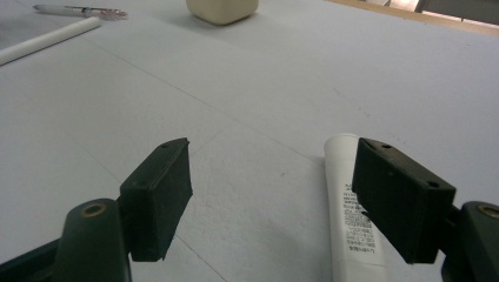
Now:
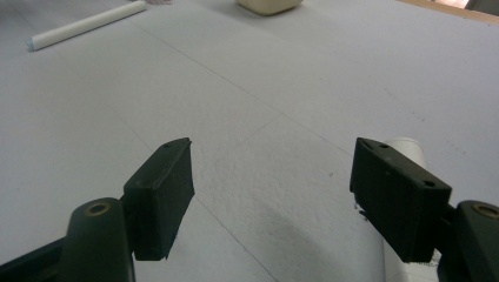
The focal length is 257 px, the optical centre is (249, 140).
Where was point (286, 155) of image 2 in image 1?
[240, 160]
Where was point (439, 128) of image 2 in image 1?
[383, 122]
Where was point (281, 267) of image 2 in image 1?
[234, 270]
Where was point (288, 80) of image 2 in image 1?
[243, 87]
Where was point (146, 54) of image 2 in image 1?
[100, 71]
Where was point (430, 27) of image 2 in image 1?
[375, 28]
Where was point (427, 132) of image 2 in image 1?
[372, 126]
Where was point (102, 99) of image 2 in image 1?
[53, 119]
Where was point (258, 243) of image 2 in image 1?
[211, 249]
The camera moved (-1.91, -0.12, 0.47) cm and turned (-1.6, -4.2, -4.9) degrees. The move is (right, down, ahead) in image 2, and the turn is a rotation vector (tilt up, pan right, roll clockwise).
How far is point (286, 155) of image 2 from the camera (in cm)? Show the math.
In image 1: (240, 160)
Lens distortion: small
With the camera's turn undone = (240, 160) rotated by (1.6, 4.2, 4.9) degrees = (257, 153)
Parallax in x = 257 - 286 = -29 px
Pixels from centre = 257 - 249 = 8 px
Depth = (focal length · move right - pixels from centre · move ahead) / parallax = (257 · (-1.91) - 8 · 0.47) / (-29) = (-490.87 - 3.76) / (-29) = -494.63 / (-29) = 17.1 cm
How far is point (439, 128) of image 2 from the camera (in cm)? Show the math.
In image 1: (383, 122)
Lens distortion: small
With the camera's turn undone = (383, 122) rotated by (1.6, 4.2, 4.9) degrees = (410, 127)
Parallax in x = 410 - 439 = -29 px
Pixels from centre = 410 - 249 = 161 px
Depth = (focal length · move right - pixels from centre · move ahead) / parallax = (257 · (-1.91) - 161 · 0.47) / (-29) = (-490.87 - 75.67) / (-29) = -566.54 / (-29) = 19.5 cm
